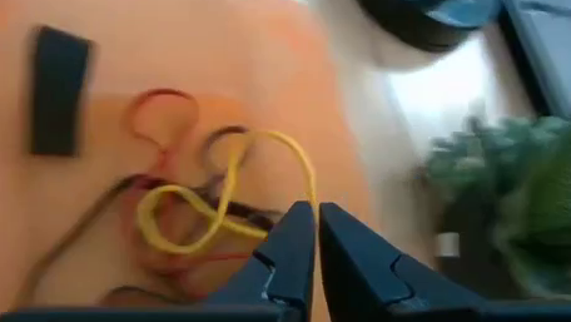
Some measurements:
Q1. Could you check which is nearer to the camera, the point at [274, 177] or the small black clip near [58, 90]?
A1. small black clip near [58, 90]

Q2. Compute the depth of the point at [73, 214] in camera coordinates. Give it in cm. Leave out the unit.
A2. 17.0

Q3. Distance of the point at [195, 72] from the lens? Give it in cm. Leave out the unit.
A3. 20.6

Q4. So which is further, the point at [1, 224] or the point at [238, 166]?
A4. point at [238, 166]

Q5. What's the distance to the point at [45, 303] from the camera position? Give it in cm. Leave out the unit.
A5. 15.5

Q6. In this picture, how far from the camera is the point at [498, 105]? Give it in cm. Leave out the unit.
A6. 31.0

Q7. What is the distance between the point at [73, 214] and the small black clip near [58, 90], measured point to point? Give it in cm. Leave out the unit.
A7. 5.4

